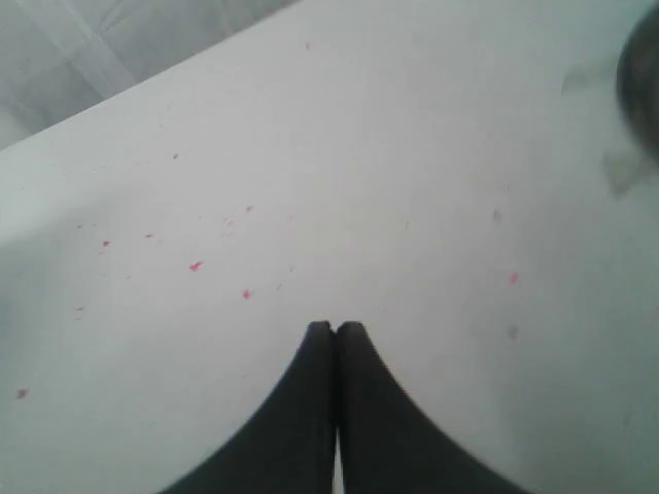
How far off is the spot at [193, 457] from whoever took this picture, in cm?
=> Around 28.6 cm.
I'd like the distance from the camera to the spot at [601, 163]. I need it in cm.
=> Around 30.7 cm.
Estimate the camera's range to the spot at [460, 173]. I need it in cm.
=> Around 34.7 cm.
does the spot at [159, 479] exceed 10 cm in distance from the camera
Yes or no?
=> Yes.
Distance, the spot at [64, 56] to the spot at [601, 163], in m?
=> Around 0.751 m.
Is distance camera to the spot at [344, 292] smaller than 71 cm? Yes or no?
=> Yes.
